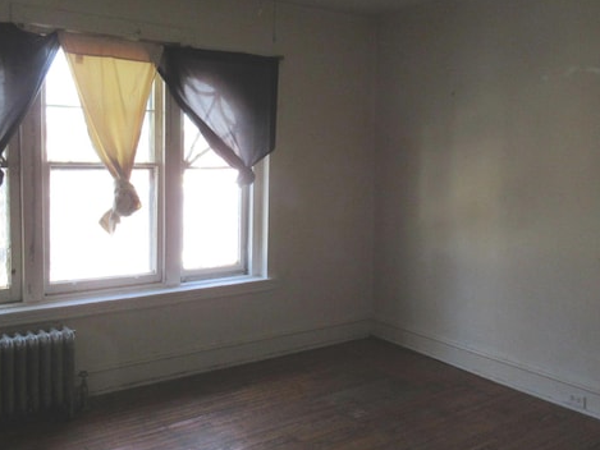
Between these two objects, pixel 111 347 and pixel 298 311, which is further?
pixel 298 311

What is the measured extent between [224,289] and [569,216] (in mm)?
2328

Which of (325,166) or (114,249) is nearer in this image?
(114,249)

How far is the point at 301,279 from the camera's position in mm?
4607

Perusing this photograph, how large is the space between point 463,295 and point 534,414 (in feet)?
3.12

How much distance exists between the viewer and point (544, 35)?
366cm

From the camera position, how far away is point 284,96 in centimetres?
435

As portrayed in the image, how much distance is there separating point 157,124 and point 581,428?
3204mm

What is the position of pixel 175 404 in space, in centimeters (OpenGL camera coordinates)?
(-78, -112, -361)

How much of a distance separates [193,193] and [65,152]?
3.07 feet

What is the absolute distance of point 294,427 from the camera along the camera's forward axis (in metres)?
3.36

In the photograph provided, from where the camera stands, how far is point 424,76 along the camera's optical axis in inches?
175

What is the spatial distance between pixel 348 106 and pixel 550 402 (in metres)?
2.59

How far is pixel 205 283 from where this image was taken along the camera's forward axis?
13.6ft

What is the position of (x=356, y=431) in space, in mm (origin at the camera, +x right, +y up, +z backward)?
(317, -1171, -3341)

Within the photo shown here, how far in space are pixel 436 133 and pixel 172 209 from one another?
6.77ft

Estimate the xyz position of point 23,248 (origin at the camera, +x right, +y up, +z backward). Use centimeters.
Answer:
(-167, -14, -341)

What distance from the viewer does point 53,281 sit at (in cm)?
357

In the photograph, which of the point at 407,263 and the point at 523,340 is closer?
the point at 523,340

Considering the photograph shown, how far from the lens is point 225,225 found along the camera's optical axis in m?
4.30

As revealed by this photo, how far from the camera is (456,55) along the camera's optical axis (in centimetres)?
420
